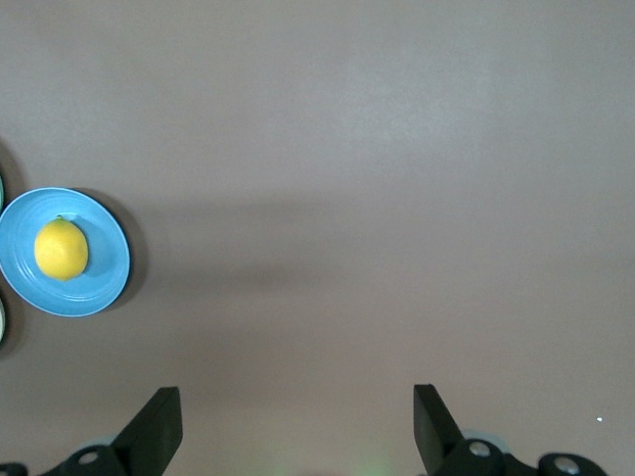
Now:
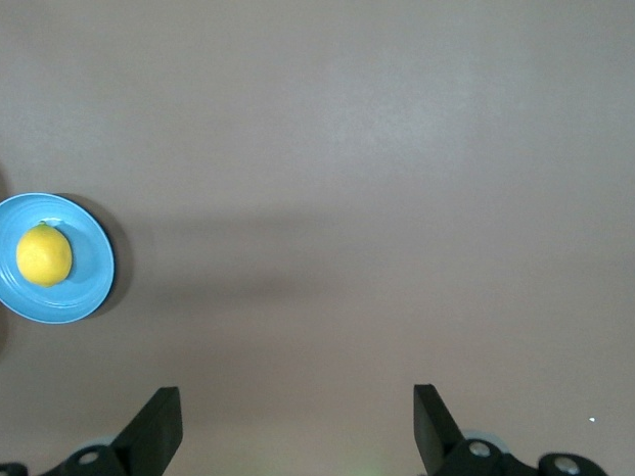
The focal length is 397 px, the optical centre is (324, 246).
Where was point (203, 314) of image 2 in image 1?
[217, 309]
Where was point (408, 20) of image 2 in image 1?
[428, 18]
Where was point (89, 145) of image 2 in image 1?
[105, 140]
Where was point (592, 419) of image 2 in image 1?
[599, 418]
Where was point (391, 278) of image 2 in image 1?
[404, 277]
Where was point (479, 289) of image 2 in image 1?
[491, 289]
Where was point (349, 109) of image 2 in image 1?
[366, 108]
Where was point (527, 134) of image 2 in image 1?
[544, 135]
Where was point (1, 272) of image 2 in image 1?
[18, 265]
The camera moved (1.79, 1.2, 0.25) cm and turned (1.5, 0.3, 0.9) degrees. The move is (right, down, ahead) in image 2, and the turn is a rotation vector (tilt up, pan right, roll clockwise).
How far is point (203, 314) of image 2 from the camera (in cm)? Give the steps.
In image 1: (217, 309)
Lens distortion: small
Without the rotation = (217, 309) rotated by (-1.5, -0.3, -0.9) degrees = (215, 322)
Shift in x = 215 − 203 = 12 px
Pixels from centre = 215 − 324 = -109 px
Depth = (focal length × move right − pixels from centre × move ahead) ÷ shift = (397 × 1.79 − (-109) × 0.25) ÷ 12 = (710.63 − (-27.25)) ÷ 12 = 737.88 ÷ 12 = 61.5 cm
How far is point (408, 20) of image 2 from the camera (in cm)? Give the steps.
In image 1: (428, 18)
Lens distortion: small
Without the rotation = (428, 18) rotated by (-1.5, -0.3, -0.9) degrees = (421, 30)
Shift in x = 421 − 408 = 13 px
Pixels from centre = 421 − 324 = 97 px
Depth = (focal length × move right − pixels from centre × move ahead) ÷ shift = (397 × 1.79 − 97 × 0.25) ÷ 13 = (710.63 − 24.25) ÷ 13 = 686.38 ÷ 13 = 52.8 cm
